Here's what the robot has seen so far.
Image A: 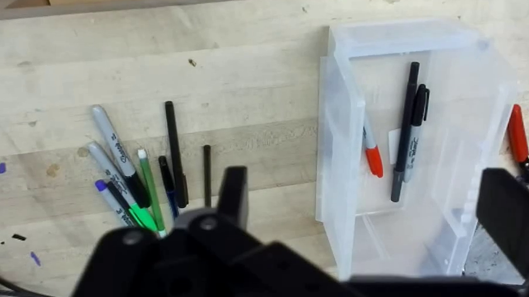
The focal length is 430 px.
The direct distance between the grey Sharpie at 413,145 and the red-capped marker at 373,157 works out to 5.0 cm.
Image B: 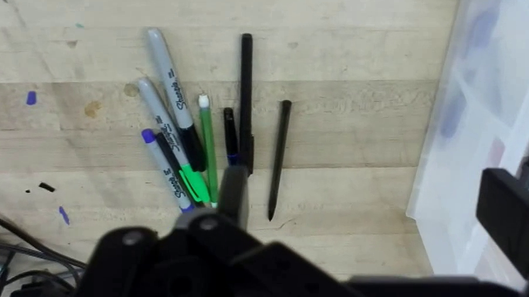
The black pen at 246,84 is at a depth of 34.7 cm.
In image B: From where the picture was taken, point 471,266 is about 30.8 cm away.
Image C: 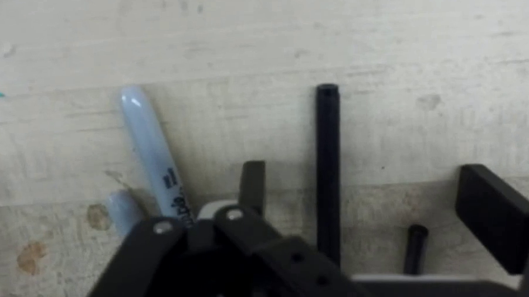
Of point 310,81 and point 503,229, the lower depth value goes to point 503,229.
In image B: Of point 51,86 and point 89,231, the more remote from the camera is point 89,231.
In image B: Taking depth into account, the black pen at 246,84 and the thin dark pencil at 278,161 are 8.4 cm apart.
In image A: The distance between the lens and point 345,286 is 8.6 cm.
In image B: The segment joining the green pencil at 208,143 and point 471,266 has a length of 22.9 cm.
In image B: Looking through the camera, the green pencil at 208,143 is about 37.7 cm away.
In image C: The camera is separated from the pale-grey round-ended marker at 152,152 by 15.8 cm.
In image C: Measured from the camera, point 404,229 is 16.8 cm away.
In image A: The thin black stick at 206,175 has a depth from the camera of 49.8 cm.
